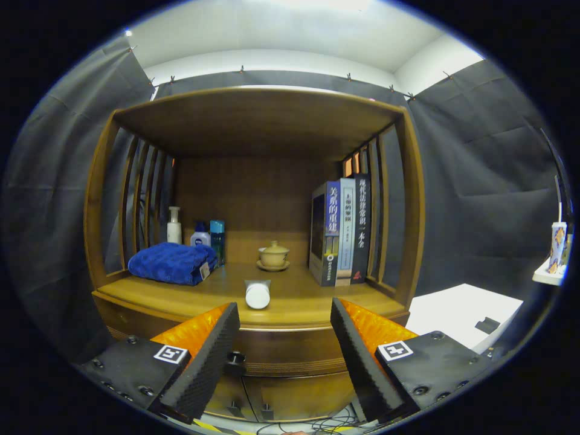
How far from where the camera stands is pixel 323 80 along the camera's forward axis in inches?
32.69

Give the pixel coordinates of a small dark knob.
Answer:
(236, 357)

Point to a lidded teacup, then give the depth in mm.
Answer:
[273,255], 488 mm

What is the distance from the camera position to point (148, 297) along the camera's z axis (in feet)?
0.818

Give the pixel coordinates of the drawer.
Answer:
[286, 353]

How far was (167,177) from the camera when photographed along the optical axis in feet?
1.690

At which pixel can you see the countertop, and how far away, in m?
(310, 304), 0.299 m

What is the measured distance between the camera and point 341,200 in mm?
389

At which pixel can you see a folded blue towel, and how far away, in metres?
[171, 263], 0.330 metres

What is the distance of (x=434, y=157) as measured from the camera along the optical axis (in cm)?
85.3

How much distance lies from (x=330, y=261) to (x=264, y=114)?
0.357 metres

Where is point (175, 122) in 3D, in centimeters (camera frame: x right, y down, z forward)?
(-23.5, -23.0, 31.5)

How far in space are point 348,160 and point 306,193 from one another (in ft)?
0.581

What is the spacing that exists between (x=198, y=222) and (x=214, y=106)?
0.371 m

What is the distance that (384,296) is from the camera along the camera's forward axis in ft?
1.027

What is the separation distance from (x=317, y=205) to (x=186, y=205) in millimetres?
404

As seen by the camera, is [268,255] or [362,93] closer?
[268,255]

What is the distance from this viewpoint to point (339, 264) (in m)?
0.384

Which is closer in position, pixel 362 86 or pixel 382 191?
pixel 382 191

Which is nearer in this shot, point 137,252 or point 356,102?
point 356,102

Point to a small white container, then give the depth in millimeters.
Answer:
(258,295), 269 millimeters

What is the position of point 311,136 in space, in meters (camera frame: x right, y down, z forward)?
(0.051, -0.220, 0.430)

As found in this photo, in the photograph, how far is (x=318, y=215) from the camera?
460 mm
